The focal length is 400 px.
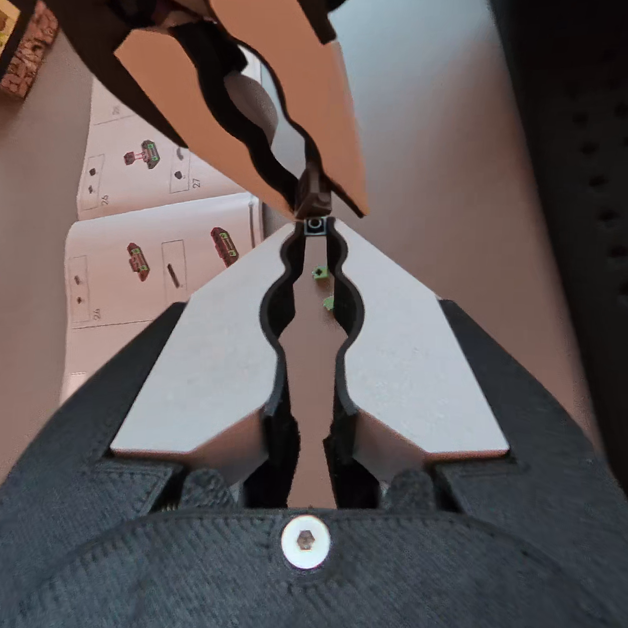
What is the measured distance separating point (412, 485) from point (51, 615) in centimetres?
4.6

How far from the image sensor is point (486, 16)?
275 millimetres

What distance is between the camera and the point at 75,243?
0.337 meters

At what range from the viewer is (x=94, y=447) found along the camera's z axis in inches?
2.72

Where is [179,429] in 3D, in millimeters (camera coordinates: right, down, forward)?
(-22, 18, 71)

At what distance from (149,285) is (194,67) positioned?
217 millimetres

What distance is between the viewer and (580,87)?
0.766 feet

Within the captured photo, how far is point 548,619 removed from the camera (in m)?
0.049

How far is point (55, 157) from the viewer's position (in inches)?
14.61

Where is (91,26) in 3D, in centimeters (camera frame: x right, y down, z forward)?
(-7.8, -10.1, 12.9)

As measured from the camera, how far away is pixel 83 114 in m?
0.370

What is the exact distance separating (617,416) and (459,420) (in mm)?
201

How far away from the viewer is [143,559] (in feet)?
0.176
